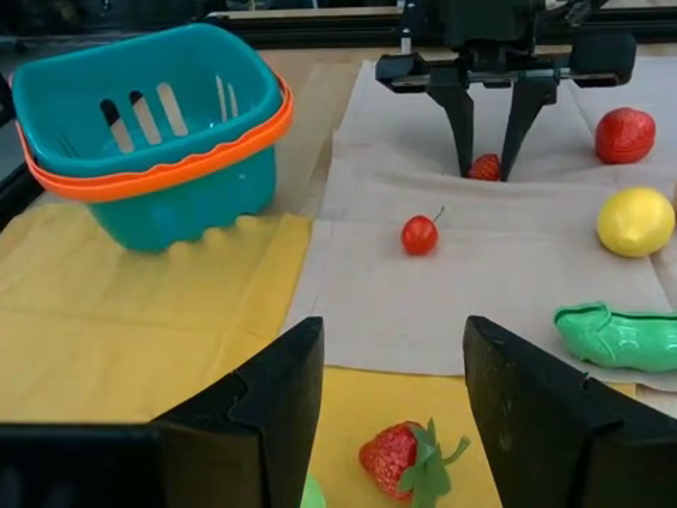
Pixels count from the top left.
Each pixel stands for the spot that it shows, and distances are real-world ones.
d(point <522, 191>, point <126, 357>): 29.6 cm
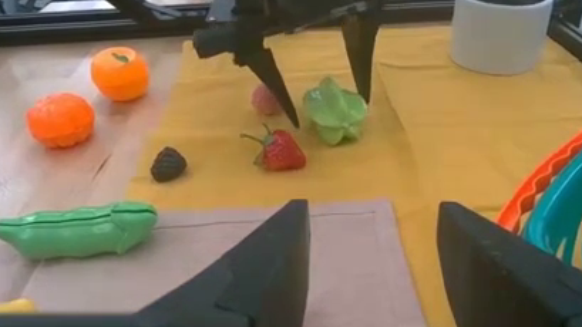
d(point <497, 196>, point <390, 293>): 12.0 cm
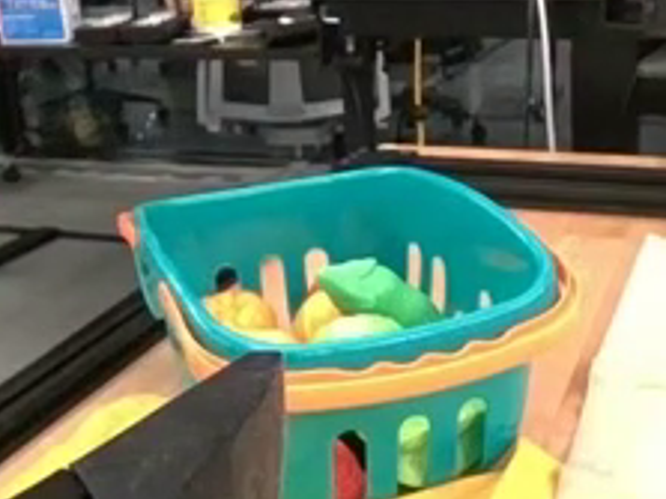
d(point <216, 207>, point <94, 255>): 263.7 cm
